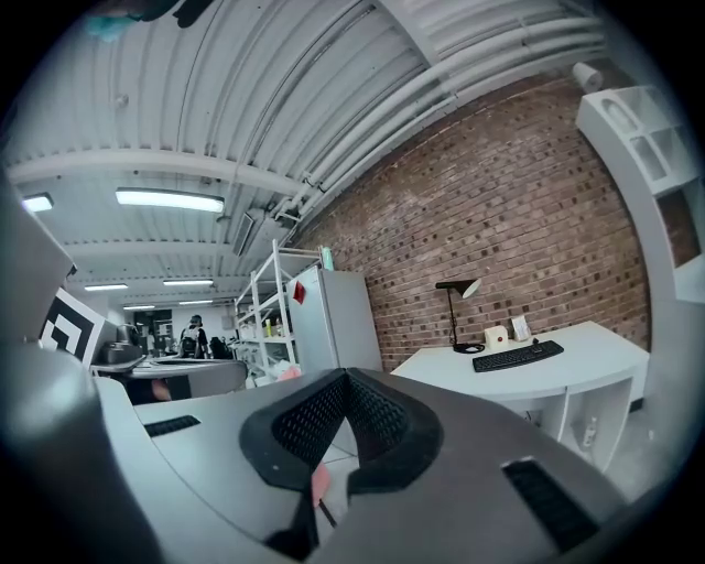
Prompt: 3.4 m: is the spot at pixel (311, 201) farther than that from the camera?
Response: no

Prompt: What's the straight distance from the spot at pixel (267, 273) over to the spot at pixel (366, 358)?
Response: 1.46 m

Prompt: I'd like to know the distance between the spot at pixel (237, 223) and the spot at pixel (281, 226).
Response: 0.80 m

Prompt: Say the depth of the spot at pixel (366, 358).
Response: 1.24 m

Prompt: Length of the straight line joining the spot at pixel (311, 201) and the spot at pixel (468, 291)?
Response: 1.72 m

Prompt: What distance is the spot at pixel (340, 284) from the camera at?
Response: 1.25 m

